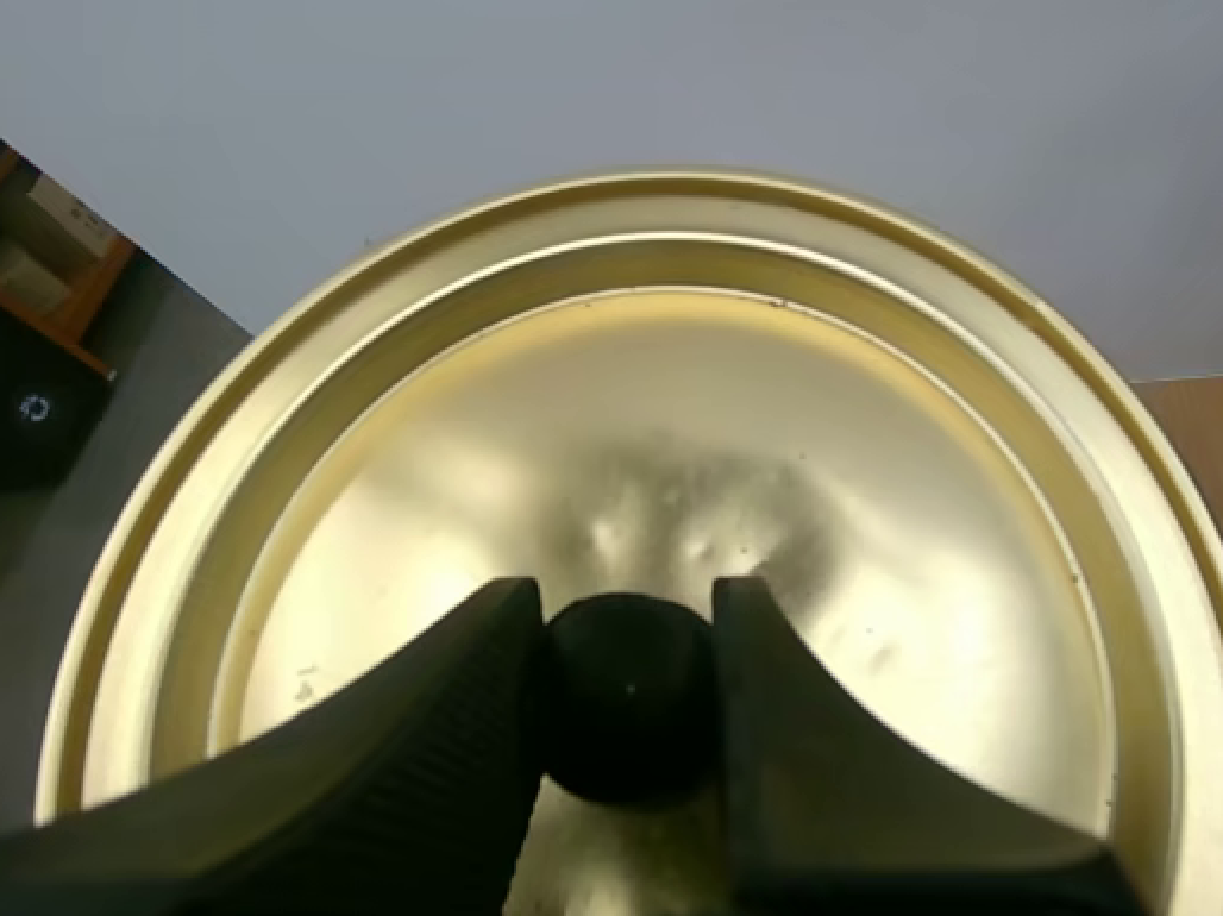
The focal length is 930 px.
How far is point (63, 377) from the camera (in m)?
1.807
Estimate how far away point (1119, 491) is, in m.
0.133
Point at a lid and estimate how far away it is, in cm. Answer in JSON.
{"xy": [660, 384], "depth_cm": 15.4}
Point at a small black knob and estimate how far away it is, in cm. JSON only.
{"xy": [629, 669], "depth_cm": 11.0}
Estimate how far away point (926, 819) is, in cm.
5.8
